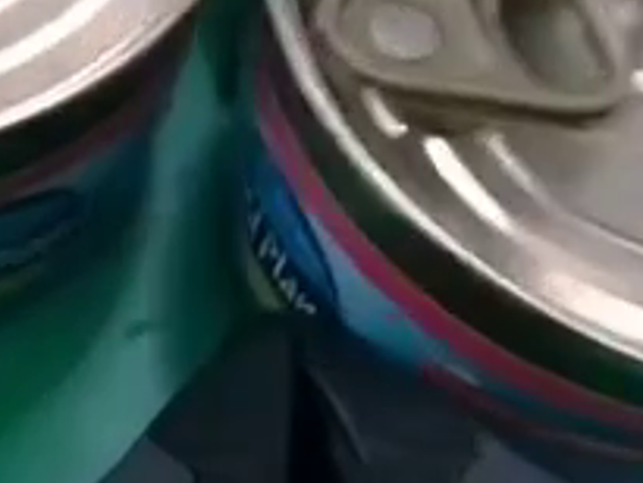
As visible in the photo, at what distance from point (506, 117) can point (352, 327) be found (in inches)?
1.00

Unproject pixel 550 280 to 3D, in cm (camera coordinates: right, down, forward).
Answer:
(1.9, 0.3, 8.8)

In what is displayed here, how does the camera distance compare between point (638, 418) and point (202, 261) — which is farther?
point (202, 261)

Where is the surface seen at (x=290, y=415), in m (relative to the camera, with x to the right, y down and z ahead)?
(-0.003, 0.014, 0.083)

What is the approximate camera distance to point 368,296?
9.8 centimetres

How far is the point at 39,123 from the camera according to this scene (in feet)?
0.285

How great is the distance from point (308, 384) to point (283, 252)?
23 millimetres

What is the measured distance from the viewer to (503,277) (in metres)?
0.087

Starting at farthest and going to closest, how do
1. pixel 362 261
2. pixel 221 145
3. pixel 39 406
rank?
pixel 221 145, pixel 39 406, pixel 362 261

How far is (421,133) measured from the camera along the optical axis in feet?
0.308

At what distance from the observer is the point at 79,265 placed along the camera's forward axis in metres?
0.125

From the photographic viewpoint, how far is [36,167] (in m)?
0.093

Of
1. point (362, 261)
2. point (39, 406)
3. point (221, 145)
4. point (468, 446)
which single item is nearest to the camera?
point (468, 446)

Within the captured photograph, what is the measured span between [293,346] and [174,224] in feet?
0.147

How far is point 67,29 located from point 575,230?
4.9 centimetres

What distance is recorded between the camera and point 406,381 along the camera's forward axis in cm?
8.7

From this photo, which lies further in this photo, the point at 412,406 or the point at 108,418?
the point at 108,418

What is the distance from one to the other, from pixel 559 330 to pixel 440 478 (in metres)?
0.022

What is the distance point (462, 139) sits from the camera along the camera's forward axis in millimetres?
95

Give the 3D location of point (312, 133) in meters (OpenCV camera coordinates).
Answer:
(-0.001, -0.010, 0.093)

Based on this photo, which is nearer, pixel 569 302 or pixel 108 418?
pixel 569 302

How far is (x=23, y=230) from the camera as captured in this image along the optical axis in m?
0.103
